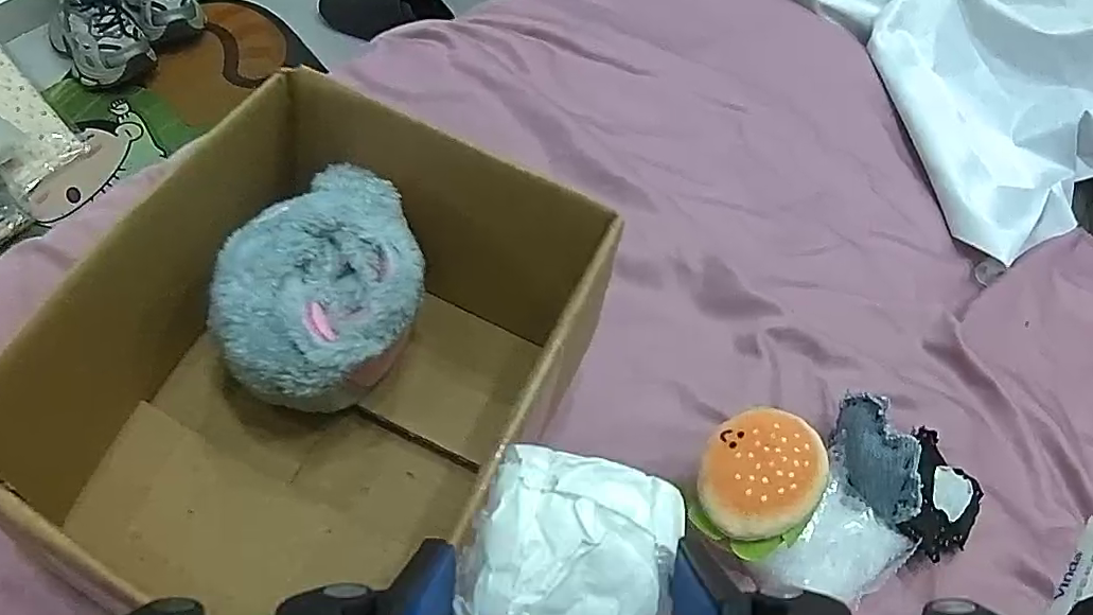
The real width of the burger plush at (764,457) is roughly 46 millimeters.
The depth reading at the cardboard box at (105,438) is 265 millimeters.
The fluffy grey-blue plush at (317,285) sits 266 millimeters from the camera.
